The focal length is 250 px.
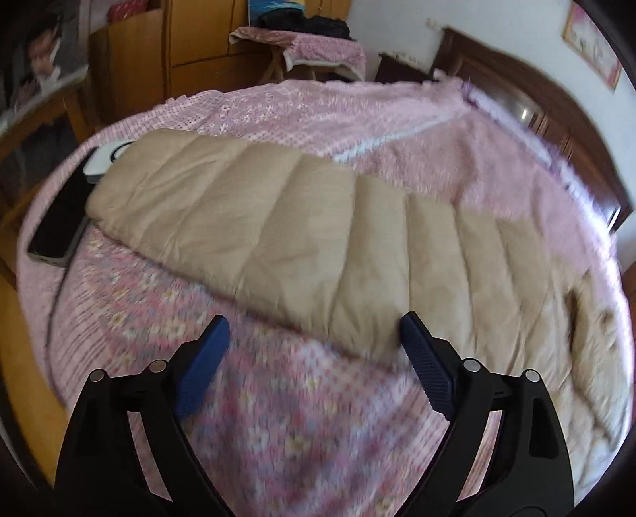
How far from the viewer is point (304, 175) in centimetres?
15.2

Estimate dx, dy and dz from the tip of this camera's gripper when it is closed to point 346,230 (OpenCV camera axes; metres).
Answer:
(0.018, -0.048, 0.003)

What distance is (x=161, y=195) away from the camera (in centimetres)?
12.4

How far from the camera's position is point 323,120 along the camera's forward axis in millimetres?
256

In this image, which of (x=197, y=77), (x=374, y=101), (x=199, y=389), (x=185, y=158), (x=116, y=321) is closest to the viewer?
(x=199, y=389)

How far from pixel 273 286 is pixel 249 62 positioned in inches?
64.76

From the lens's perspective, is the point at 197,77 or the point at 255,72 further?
the point at 255,72

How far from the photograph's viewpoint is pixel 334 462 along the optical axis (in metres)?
0.08

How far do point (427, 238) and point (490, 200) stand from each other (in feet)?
0.68

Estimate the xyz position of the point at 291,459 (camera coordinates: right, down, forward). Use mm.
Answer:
(-9, 84, 72)

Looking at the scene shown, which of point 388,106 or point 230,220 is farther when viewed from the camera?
point 388,106

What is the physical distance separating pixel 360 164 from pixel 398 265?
0.406 feet

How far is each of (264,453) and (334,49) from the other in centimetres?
151.8

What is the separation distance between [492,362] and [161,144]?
0.27 m

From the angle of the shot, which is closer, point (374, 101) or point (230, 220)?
point (230, 220)

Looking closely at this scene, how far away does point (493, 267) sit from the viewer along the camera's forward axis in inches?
5.62

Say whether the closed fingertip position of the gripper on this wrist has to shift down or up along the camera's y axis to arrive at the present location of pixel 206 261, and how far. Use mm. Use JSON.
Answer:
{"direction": "up", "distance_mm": 32}

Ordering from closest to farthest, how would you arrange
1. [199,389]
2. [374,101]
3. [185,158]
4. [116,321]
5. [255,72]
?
[199,389] → [116,321] → [185,158] → [374,101] → [255,72]

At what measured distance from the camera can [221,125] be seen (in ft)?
0.68

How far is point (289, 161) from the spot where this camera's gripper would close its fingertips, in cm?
10.4

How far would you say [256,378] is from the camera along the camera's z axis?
0.09 m

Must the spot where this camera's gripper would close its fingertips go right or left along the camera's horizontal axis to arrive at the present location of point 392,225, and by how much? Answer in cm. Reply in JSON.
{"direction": "right", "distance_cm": 5.1}

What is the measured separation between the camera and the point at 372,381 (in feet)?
0.34

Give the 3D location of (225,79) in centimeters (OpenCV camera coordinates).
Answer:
(-56.0, -109.5, 114.4)

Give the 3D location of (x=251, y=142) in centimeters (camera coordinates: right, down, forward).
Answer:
(-4.8, -8.5, 16.7)

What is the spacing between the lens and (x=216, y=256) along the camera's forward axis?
0.11 metres

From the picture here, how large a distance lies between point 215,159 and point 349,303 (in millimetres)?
127
